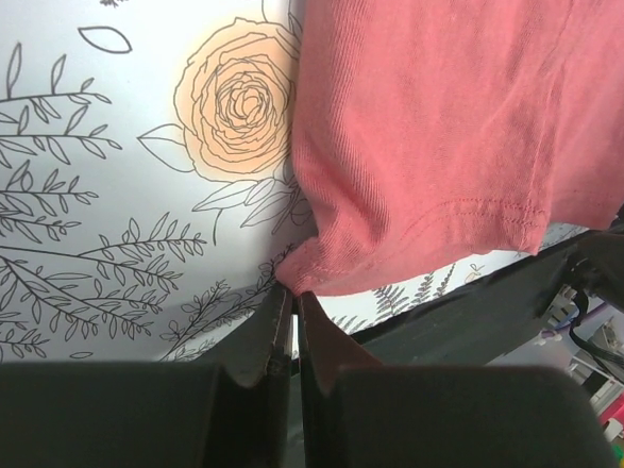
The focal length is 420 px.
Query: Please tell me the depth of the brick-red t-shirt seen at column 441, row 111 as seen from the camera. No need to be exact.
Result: Approximately 138 millimeters
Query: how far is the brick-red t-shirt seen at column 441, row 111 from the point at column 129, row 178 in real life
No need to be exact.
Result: Approximately 99 millimeters
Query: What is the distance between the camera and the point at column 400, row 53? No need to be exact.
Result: Approximately 113 millimeters
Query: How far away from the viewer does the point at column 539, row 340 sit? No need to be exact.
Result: Approximately 453 millimeters
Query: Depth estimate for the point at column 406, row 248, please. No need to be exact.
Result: Approximately 163 millimeters
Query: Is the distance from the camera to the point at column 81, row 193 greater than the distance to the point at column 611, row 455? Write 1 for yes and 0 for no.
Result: 1
